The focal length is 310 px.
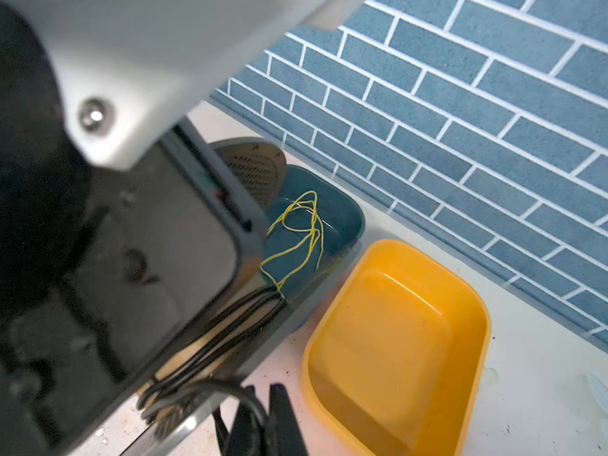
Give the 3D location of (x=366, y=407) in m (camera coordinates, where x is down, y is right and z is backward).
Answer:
(0.193, 0.068, -0.380)

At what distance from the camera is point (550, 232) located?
50.0 centimetres

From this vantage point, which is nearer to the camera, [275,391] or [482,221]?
[275,391]

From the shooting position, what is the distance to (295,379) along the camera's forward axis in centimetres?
37.8

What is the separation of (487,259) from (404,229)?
14.1 cm

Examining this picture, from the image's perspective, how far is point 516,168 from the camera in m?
0.471

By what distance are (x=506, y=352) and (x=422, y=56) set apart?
39.4 cm

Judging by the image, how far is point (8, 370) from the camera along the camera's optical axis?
5.4cm

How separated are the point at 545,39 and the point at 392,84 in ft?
0.552

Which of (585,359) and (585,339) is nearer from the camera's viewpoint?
(585,359)

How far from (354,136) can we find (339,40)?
147 mm

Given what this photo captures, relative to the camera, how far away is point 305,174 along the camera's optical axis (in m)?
0.494

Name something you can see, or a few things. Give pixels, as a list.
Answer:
- core (217,329)

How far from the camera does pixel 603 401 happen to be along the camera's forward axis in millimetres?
474

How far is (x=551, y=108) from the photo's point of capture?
0.415 metres

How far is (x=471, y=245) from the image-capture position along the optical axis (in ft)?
1.890

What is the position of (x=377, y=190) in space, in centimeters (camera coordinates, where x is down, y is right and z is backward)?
(-6.5, 13.2, -60.9)

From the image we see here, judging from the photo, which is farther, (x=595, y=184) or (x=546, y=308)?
(x=546, y=308)
